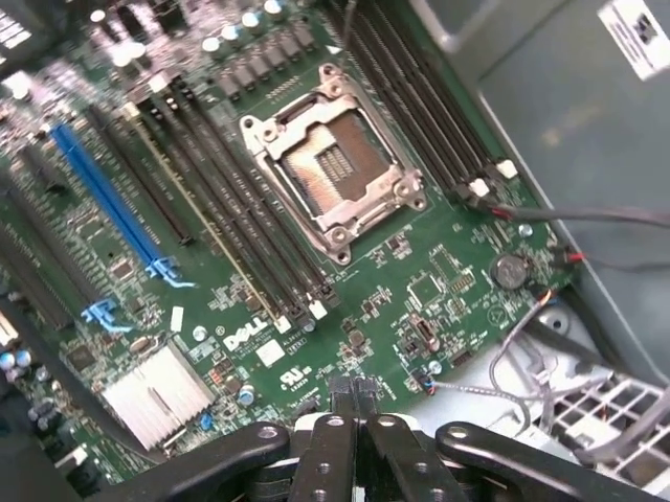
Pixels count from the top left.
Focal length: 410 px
What depth does the camera see the spot at x=526, y=114 at?
22.3 centimetres, roughly.

How far back from the lens is the spot at x=179, y=144?
Depth: 23.0 centimetres.

Okay, the spot at x=499, y=338 versus the spot at x=610, y=62: which one's closer to the camera?
That's the spot at x=610, y=62.

Check whether the distance from the camera to the spot at x=522, y=372 is below 10 centimetres.
No.

In this picture, how far from the camera is the spot at x=147, y=292?
The camera is 23.5 centimetres from the spot at x=147, y=292.

I want to know how far the spot at x=611, y=284 is from the camera.
24.6 centimetres, roughly.

